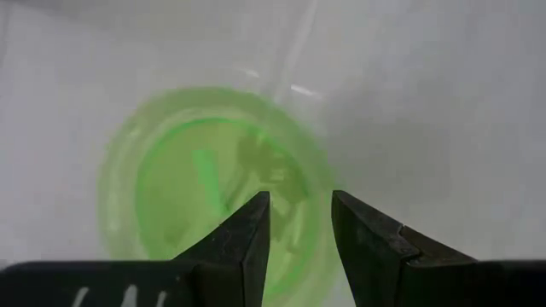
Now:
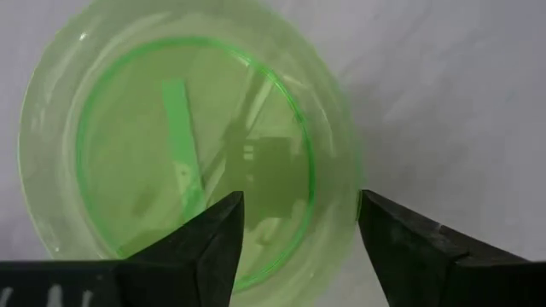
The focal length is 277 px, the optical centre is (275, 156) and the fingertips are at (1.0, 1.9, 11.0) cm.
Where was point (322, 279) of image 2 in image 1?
[325, 284]
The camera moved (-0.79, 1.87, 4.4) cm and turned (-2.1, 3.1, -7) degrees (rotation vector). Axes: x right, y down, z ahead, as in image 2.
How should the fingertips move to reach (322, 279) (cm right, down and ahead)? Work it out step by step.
Match in image 1: (325, 284)
Lens distortion: small
Without the rotation = (325, 284) rotated by (2.1, -3.1, 7) degrees = (294, 275)
Shift in x = 294 - 322 = -28 px
Pixels from centre = 294 - 275 = 19 px
Depth = (focal length * move right - pixels from centre * move ahead) / shift = (277 * (-0.79) - 19 * 4.4) / (-28) = (-218.83 - 83.6) / (-28) = -302.43 / (-28) = 10.8 cm
Right of the camera = (x - centre x) * depth / focal length = (322 - 275) * 10.8 / 277 = 1.8 cm
Down from the camera = (y - centre y) * depth / focal length = (279 - 156) * 10.8 / 277 = 4.8 cm
From the fingertips = (right, down, depth) - fingertips = (1.8, 4.8, 10.8) - (1.0, 1.9, 11.0) = (0.8, 2.9, -0.2) cm
Would the fingertips close on that exact spot? no
